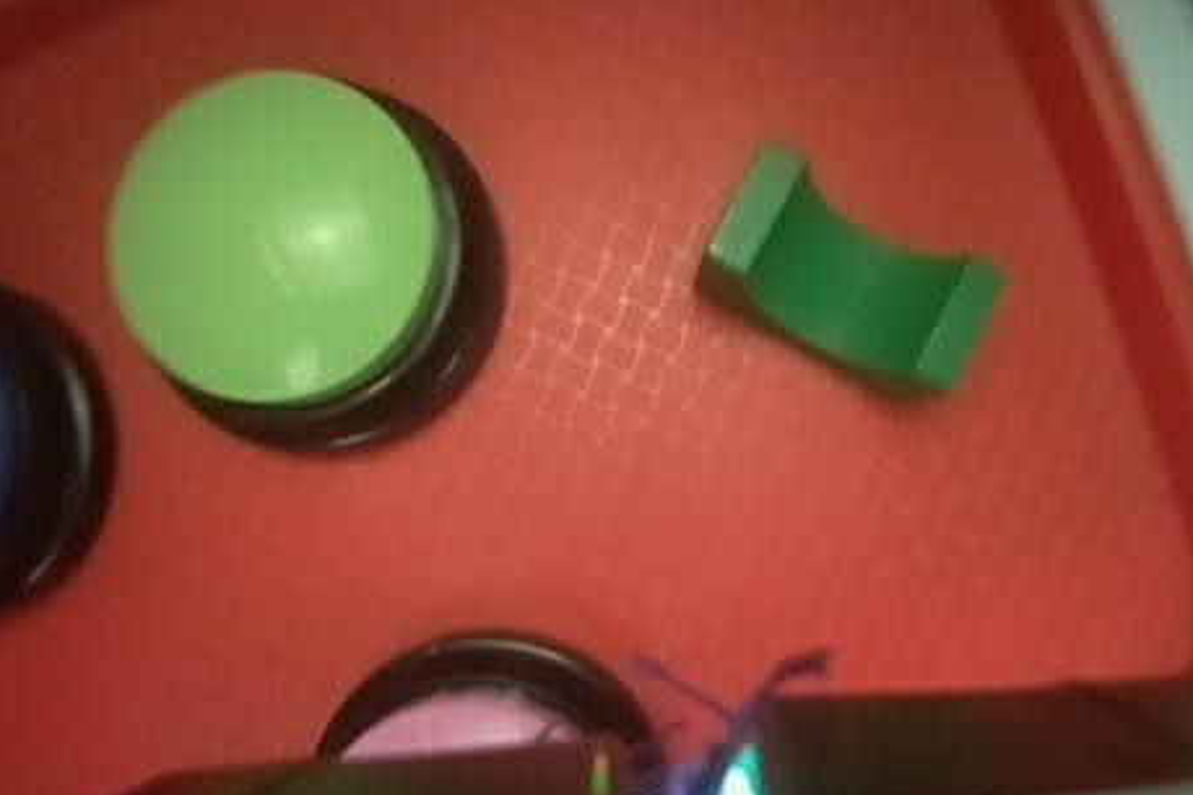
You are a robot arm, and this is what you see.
A gripper closing on the green button at pixel (271, 222) needs an opening of about 0.068 metres.
Out of the red tray and the green button at pixel (271, 222), the one further from the camera is the red tray.
